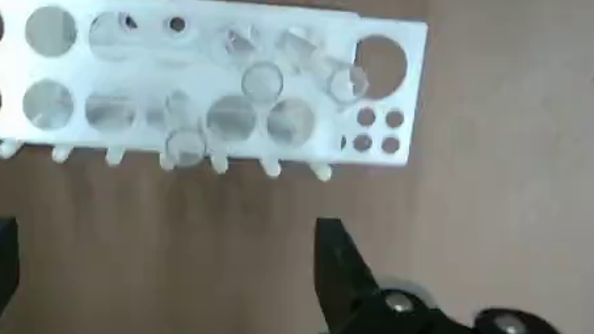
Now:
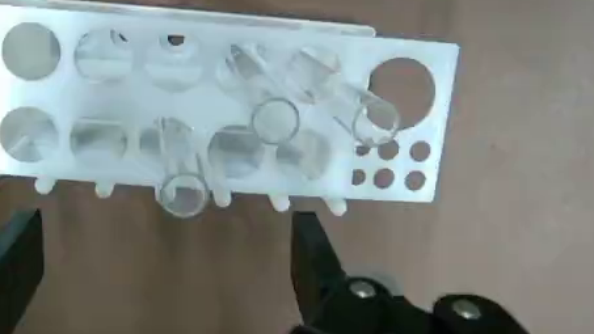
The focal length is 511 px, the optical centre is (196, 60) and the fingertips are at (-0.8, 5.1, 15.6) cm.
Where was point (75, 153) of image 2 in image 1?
[89, 122]
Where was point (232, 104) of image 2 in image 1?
[228, 77]
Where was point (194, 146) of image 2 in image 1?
[194, 111]
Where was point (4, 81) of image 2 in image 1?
[27, 58]
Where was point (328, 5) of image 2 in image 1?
out of view
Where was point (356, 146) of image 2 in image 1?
[337, 112]
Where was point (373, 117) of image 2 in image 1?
[351, 85]
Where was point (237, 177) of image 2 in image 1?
[233, 142]
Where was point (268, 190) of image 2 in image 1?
[259, 154]
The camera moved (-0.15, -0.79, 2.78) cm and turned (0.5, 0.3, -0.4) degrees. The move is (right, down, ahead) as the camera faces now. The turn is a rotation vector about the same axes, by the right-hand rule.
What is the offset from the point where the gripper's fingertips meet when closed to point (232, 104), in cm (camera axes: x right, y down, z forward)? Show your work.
Match in image 1: (228, 77)
Lens distortion: small
Without the rotation = (228, 77) rotated by (-0.5, -0.3, 0.4) degrees = (225, 82)
Parallax in y = 82 − 104 = -22 px
Pixels from centre = 82 − 60 = 22 px
Depth = (focal length × move down − pixels from centre × move ahead) / parallax = (511 × (-0.79) − 22 × 2.78) / (-22) = (-403.69 − 61.16) / (-22) = -464.85 / (-22) = 21.1 cm
Right of the camera = (x − centre x) × depth / focal length = (232 − 196) × 21.1 / 511 = 1.5 cm
Down from the camera = (y − centre y) × depth / focal length = (104 − 60) × 21.1 / 511 = 1.8 cm
Offset = (right, down, depth) − fingertips = (1.5, 1.8, 21.1) − (-0.8, 5.1, 15.6) = (2.3, -3.3, 5.5) cm
Between the fingers? no
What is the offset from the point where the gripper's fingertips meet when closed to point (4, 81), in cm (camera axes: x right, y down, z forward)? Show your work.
Match in image 1: (27, 58)
Lens distortion: small
Without the rotation = (27, 58) rotated by (-0.5, -0.3, 0.4) degrees = (24, 61)
Parallax in x = 24 − 4 = 20 px
Pixels from centre = 24 − 196 = -172 px
Depth = (focal length × move right − pixels from centre × move ahead) / parallax = (511 × (-0.15) − (-172) × 2.78) / 20 = (-76.65 − (-478.16)) / 20 = 401.51 / 20 = 20.1 cm
Right of the camera = (x − centre x) × depth / focal length = (4 − 196) × 20.1 / 511 = -7.6 cm
Down from the camera = (y − centre y) × depth / focal length = (81 − 60) × 20.1 / 511 = 0.8 cm
Offset = (right, down, depth) − fingertips = (-7.6, 0.8, 20.1) − (-0.8, 5.1, 15.6) = (-6.8, -4.3, 4.5) cm
Between the fingers? no
